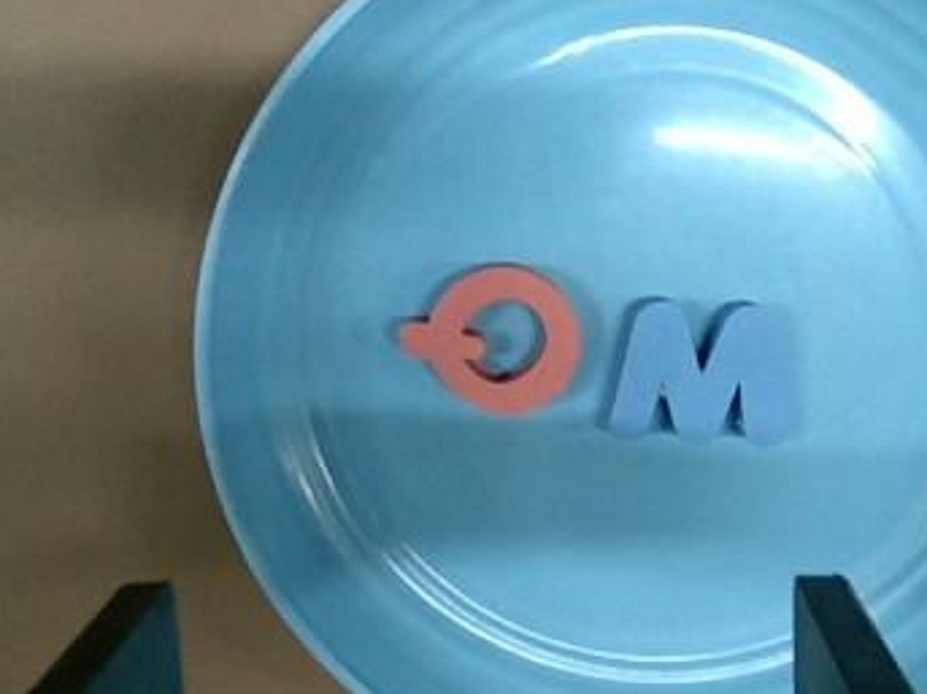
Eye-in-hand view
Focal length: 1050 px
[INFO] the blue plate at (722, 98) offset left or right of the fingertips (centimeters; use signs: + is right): 5
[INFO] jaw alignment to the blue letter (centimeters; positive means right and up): (5, 2)
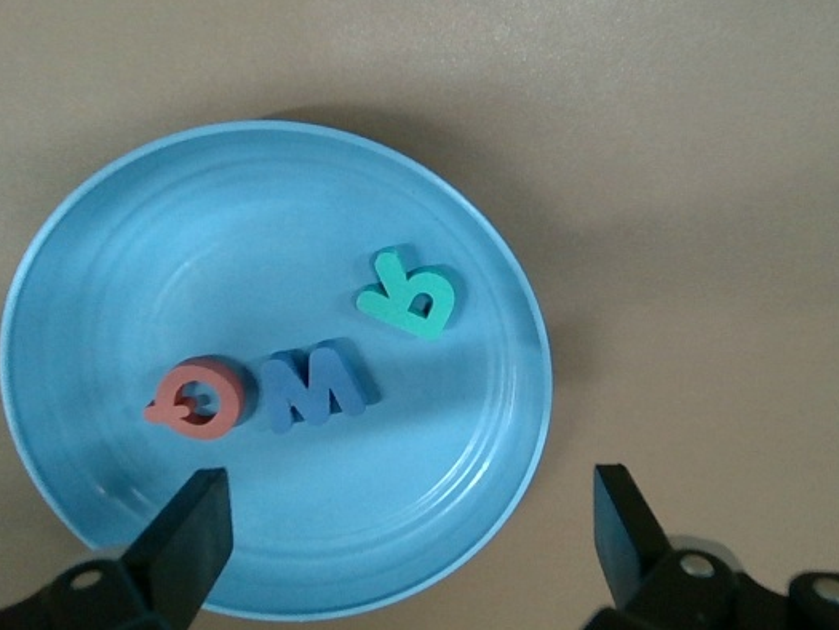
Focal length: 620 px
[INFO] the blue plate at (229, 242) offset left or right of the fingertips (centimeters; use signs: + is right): -7
